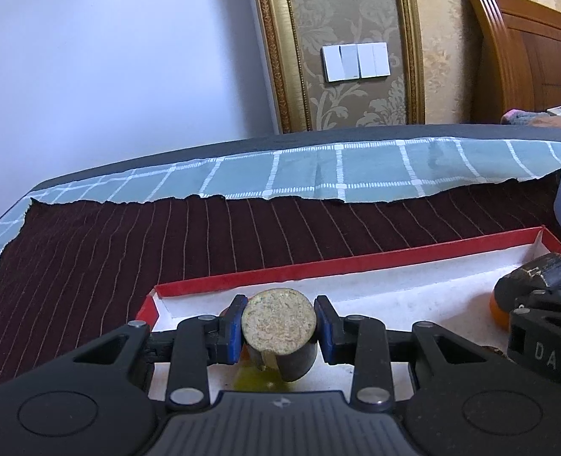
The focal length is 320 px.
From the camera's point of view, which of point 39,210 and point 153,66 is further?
point 153,66

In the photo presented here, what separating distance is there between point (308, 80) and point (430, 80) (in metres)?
0.40

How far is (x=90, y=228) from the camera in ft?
1.23

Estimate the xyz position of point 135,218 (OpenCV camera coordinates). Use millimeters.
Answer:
(-186, -13, 379)

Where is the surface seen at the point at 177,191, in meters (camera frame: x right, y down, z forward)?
(-0.144, -0.050, 0.426)

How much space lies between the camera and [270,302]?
0.13m

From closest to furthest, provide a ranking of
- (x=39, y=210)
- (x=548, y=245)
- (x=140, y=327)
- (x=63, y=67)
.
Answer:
1. (x=140, y=327)
2. (x=548, y=245)
3. (x=39, y=210)
4. (x=63, y=67)

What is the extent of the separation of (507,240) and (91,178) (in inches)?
26.88

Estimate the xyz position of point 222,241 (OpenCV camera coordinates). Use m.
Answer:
(-0.056, 0.013, 0.306)

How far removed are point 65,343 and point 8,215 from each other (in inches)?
21.71

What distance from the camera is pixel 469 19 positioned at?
69.5 centimetres

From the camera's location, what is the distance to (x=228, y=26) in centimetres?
67.5

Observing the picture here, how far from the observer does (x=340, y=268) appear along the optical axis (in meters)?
0.21

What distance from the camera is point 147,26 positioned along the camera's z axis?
63.6cm

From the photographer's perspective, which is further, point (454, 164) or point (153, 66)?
point (153, 66)

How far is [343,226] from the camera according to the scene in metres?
0.29

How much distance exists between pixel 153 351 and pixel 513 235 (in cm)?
25.0

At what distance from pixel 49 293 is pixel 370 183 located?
1.288 ft

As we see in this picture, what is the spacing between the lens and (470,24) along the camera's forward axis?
2.308ft

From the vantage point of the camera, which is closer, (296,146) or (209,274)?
(209,274)

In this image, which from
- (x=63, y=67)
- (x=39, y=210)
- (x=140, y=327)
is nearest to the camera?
(x=140, y=327)

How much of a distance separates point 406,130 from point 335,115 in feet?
1.05

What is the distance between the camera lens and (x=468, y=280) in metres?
0.21
